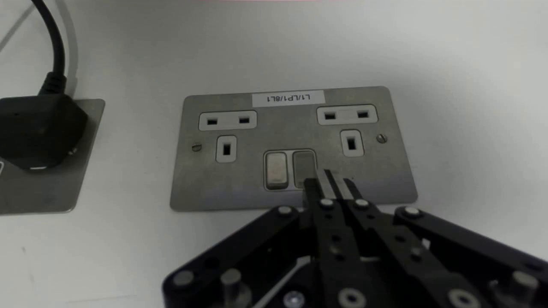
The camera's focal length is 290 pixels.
Query: how far the spot at (27, 208) from the white rectangular label @ (288, 99)
1) 18.0 cm
2) 10.5 cm
3) 30.9 cm
Result: 1
Query: The spot at (235, 219) is how far from the camera?
1) 32.5 cm
2) 17.2 cm
Result: 2
Query: Range to the white rectangular label @ (288, 99)?
1) 4.3 cm
2) 20.8 cm
3) 9.5 cm
Result: 2
Query: Do you think the spot at (40, 242) or the spot at (68, 15) is closer to the camera?
1) the spot at (68, 15)
2) the spot at (40, 242)
Result: 2
Query: Is the spot at (525, 48) nearer to the camera than the spot at (27, 208), or the other way round?
1) the spot at (525, 48)
2) the spot at (27, 208)
Result: 2
